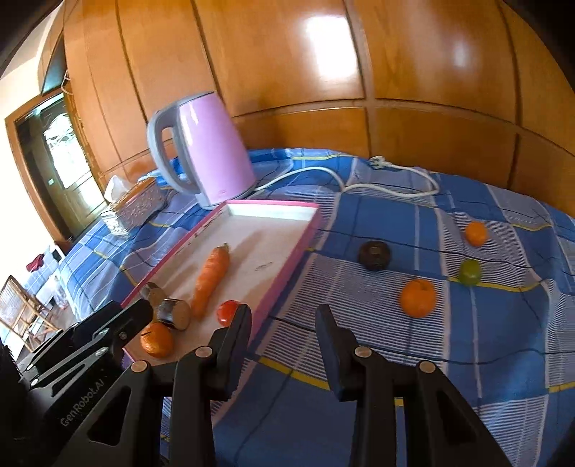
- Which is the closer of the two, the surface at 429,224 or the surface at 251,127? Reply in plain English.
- Going with the surface at 429,224.
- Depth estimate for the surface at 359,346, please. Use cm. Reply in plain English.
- I'd estimate 7.8 centimeters.
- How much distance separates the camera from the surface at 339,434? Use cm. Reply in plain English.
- Somewhere near 12.1 centimeters.
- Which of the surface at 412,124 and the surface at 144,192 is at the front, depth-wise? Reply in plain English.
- The surface at 412,124 is closer to the camera.
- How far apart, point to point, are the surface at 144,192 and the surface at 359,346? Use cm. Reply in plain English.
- Looks like 60.6 centimeters.
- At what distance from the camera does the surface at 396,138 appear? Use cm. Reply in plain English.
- I'd estimate 39.9 centimeters.
